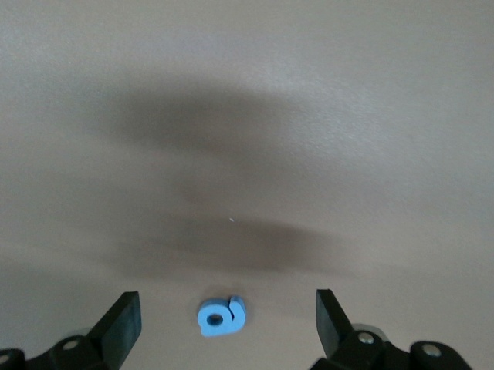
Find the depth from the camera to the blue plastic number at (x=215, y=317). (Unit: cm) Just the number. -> 21.2
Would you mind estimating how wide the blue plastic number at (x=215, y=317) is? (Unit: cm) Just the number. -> 3.4
